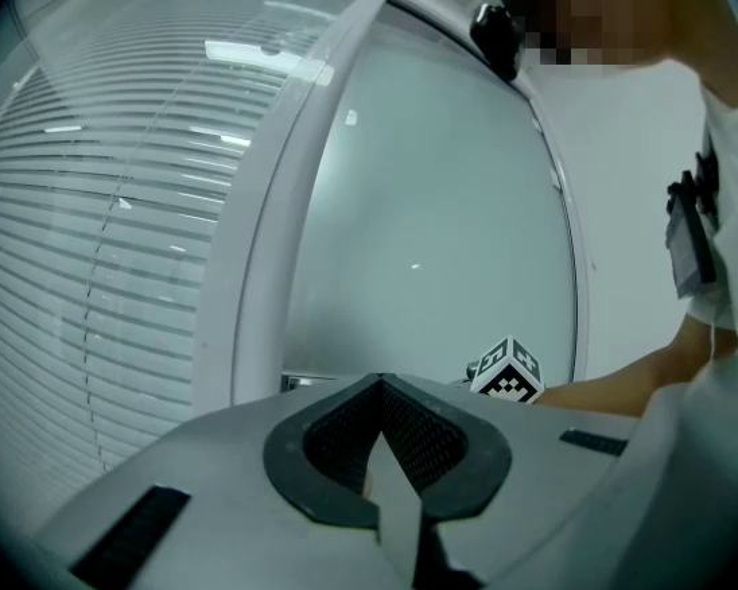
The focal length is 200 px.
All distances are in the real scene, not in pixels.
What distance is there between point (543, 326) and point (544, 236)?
285mm

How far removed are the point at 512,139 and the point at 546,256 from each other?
42.1 centimetres

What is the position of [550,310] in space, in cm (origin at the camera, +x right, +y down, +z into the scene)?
(53.9, 5.6, 48.8)

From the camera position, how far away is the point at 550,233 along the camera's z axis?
0.524m

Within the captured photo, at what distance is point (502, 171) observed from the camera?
43.2cm

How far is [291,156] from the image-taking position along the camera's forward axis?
6.78 inches

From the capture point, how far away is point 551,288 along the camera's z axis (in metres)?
0.497

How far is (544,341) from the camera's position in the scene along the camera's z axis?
1.538 feet

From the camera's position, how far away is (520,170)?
483mm

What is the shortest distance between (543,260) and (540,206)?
201mm

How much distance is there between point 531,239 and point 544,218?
0.170 m

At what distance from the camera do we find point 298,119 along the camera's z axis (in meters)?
0.174

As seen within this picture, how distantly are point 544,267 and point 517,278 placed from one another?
18.5cm

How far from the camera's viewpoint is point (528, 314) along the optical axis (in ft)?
1.419

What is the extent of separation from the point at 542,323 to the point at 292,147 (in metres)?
0.675

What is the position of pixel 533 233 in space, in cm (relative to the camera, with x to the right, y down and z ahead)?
(47.7, -17.0, 47.3)

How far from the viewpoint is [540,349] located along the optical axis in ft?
1.501

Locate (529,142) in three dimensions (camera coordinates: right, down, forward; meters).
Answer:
(0.665, -0.617, 0.565)
